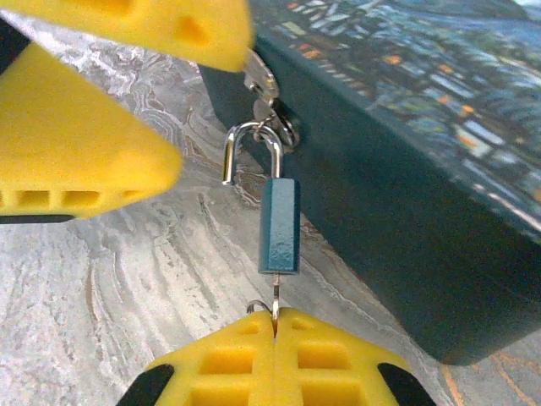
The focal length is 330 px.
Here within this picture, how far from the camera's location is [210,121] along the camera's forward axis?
182mm

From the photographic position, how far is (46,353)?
4.72 inches

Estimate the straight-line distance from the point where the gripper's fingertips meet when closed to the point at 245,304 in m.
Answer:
0.028

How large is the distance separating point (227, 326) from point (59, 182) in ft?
0.195

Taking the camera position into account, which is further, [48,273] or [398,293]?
[48,273]

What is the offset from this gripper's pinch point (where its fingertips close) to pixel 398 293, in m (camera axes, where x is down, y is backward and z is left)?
(-0.009, -0.002, -0.036)

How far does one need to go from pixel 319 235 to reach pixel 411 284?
1.93 inches

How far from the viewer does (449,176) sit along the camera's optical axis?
0.053 meters

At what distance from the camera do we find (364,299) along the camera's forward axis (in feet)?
0.373

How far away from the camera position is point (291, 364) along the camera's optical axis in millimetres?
64

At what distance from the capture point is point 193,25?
0.057 meters

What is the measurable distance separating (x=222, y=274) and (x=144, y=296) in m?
0.032

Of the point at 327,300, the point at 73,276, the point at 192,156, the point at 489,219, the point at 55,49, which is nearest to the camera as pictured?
the point at 489,219

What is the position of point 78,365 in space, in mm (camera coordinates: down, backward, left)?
(57, -115, 68)

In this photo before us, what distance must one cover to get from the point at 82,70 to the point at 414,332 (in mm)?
267

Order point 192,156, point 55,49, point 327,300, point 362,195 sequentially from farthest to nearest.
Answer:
1. point 55,49
2. point 192,156
3. point 327,300
4. point 362,195

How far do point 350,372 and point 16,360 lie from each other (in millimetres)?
126

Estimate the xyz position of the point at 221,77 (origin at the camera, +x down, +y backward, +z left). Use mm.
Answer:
(-51, -133, 20)

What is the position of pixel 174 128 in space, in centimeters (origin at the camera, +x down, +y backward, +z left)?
(-4.2, -18.4, 5.4)

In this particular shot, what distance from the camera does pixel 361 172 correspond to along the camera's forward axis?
77mm

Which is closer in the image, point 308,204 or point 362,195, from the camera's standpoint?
point 362,195

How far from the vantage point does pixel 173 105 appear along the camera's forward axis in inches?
7.74

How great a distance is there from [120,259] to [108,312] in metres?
0.023

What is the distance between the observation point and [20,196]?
0.093 metres

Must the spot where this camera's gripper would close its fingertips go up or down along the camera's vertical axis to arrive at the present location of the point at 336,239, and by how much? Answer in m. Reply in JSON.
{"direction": "up", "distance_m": 0.022}

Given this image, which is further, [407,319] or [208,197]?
[208,197]

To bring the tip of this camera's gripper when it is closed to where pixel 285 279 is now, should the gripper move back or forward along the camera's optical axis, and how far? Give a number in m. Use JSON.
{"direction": "forward", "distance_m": 0.029}
